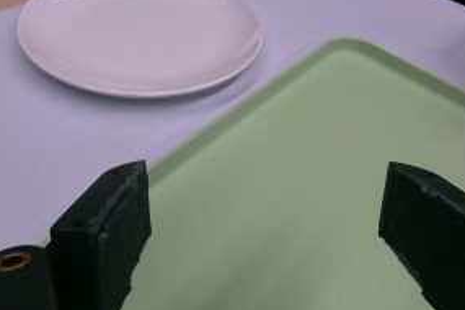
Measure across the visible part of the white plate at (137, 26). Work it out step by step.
True span ≈ 20.2 cm
Edge pixels: (17, 31), (261, 31)
Span in pixels = 261 − 17 = 244 px
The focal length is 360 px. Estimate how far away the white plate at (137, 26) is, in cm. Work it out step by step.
Depth = focal length × true span / span in pixels = 360 × 20.2 / 244 = 29.8 cm
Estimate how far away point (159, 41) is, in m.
0.313
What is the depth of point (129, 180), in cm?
8.4
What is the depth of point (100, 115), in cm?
25.6
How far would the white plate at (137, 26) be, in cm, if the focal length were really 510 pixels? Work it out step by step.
Depth = focal length × true span / span in pixels = 510 × 20.2 / 244 = 42.2 cm
